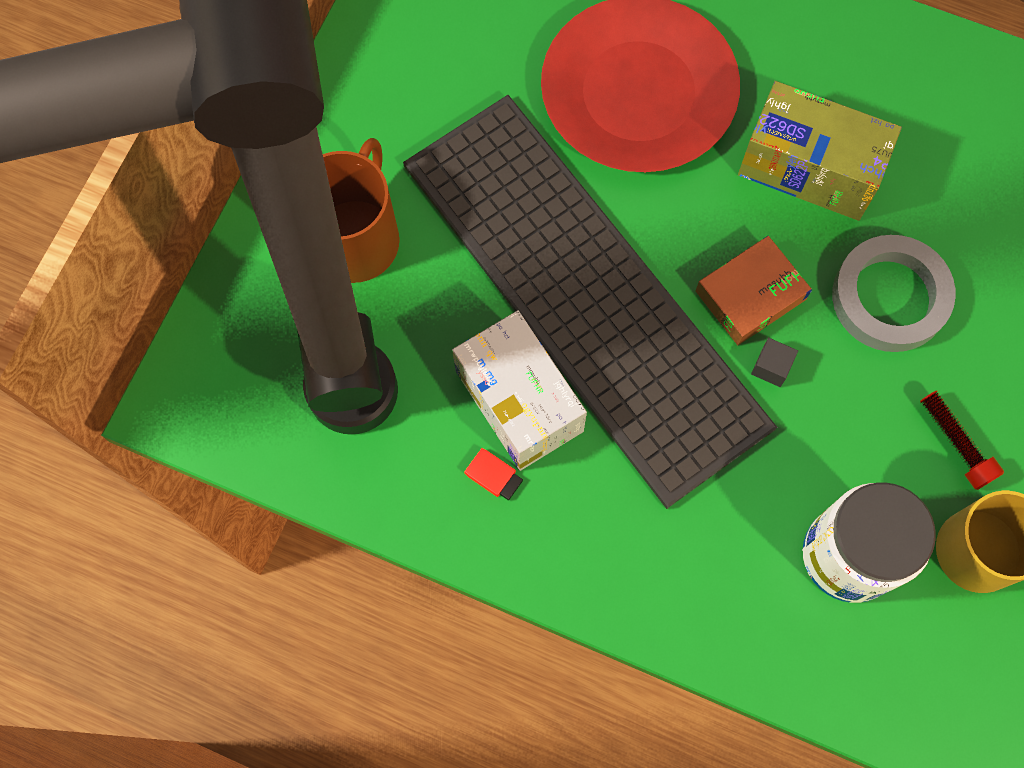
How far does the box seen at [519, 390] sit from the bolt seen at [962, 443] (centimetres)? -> 41 cm
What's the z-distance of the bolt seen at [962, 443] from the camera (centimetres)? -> 118 cm
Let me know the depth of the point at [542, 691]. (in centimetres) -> 204 cm
